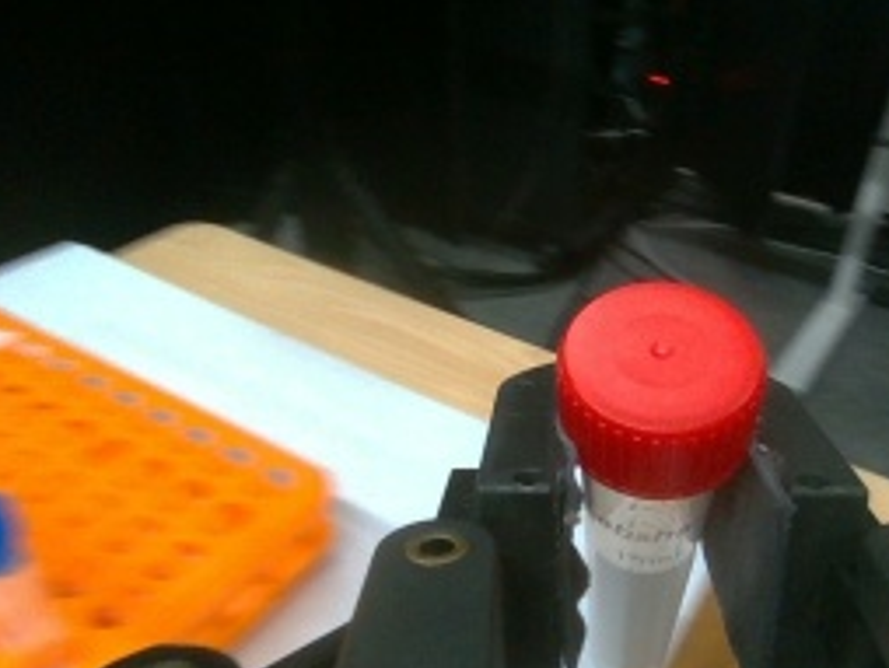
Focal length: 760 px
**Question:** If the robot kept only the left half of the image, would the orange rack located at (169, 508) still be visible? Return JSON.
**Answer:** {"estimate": "yes"}

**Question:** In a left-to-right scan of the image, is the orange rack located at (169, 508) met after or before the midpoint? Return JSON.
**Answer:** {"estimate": "before"}

